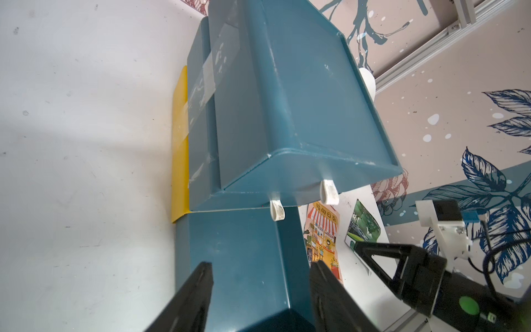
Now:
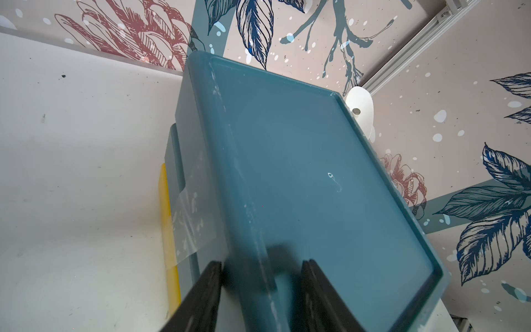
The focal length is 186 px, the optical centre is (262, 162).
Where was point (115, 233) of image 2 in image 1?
[141, 112]
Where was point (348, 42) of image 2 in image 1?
[364, 34]
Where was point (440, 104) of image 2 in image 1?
[435, 109]
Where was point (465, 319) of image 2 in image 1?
hidden
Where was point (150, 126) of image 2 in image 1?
[179, 48]
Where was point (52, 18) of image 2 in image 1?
out of view
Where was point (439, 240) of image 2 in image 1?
[410, 229]
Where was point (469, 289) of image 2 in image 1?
hidden
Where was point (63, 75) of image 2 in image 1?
out of view
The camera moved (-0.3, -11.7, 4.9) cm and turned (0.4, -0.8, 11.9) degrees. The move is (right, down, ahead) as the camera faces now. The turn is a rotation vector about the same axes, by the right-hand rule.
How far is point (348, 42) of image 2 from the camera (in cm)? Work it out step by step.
In image 1: (364, 34)
Lens distortion: small, but non-square pixels can throw off triangulation
Estimated depth ≈ 57.9 cm
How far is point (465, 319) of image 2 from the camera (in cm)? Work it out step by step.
In image 1: hidden, so can't triangulate
Estimated depth ≈ 54.0 cm
